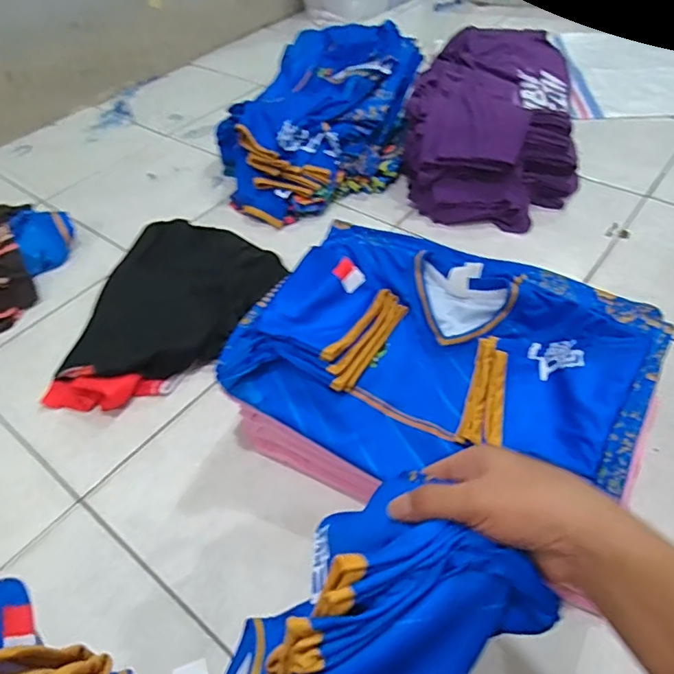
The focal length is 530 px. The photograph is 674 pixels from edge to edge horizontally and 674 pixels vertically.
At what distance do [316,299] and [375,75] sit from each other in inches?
33.81

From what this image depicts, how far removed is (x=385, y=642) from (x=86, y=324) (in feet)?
2.890

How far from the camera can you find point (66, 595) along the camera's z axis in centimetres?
67.3

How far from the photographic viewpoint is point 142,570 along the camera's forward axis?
704mm

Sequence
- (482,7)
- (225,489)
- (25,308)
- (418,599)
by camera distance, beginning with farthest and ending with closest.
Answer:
(482,7) > (25,308) > (225,489) > (418,599)

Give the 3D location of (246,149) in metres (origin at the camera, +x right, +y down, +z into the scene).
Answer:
(-0.215, -0.443, 1.262)

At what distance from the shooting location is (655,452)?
789 millimetres

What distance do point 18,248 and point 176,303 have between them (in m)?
0.378

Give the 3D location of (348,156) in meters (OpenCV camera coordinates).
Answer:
(0.027, -0.426, 1.258)

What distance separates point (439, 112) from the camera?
1.183m

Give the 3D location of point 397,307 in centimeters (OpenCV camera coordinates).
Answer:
(8.5, -4.1, 76.0)

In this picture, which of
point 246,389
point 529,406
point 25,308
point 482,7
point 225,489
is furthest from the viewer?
point 482,7

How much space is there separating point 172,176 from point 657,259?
120.1cm

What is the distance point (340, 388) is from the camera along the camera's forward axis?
2.278ft

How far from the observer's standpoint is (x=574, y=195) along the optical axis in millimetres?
1257

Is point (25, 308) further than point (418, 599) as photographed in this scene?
Yes

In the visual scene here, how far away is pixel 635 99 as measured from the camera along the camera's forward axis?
161.9cm

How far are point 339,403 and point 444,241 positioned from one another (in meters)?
0.591

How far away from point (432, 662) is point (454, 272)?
1.810ft

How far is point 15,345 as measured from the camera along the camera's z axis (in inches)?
39.81

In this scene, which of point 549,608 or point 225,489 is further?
point 225,489

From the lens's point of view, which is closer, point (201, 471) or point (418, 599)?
point (418, 599)

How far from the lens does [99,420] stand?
86.7 cm
